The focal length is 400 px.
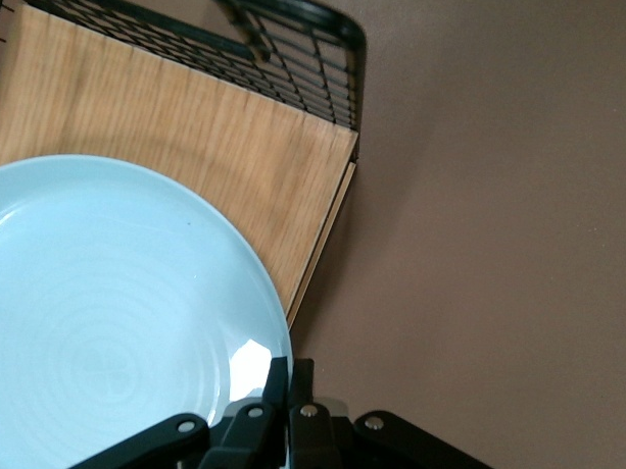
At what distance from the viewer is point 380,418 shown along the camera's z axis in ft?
0.357

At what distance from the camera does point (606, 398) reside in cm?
31.2

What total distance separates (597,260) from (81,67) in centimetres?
35.7

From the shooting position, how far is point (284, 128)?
6.13 inches

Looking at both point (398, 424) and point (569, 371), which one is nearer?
point (398, 424)

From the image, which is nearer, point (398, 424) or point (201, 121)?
point (398, 424)

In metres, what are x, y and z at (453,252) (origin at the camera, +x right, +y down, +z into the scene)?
(0.112, 0.014, 0.312)

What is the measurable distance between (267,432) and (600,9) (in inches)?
14.06

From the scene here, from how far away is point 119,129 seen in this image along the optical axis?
16.3 cm

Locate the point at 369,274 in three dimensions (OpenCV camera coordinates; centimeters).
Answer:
(4.6, 3.3, 32.1)

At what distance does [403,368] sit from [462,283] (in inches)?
3.36

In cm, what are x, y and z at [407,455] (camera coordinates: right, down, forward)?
(2.3, 5.4, 9.5)

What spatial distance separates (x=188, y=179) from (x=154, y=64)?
0.048 m

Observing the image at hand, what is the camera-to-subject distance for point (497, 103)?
0.974ft

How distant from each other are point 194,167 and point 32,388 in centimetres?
12.4

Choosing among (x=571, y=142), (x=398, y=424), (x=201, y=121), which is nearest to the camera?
(x=398, y=424)

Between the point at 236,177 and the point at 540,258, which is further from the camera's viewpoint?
the point at 540,258

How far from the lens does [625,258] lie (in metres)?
0.299

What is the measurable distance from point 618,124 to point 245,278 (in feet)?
0.996

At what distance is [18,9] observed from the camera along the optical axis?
162 millimetres

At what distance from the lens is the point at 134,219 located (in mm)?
161

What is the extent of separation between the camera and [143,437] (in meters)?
0.105

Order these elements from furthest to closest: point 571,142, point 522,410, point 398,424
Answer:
1. point 522,410
2. point 571,142
3. point 398,424
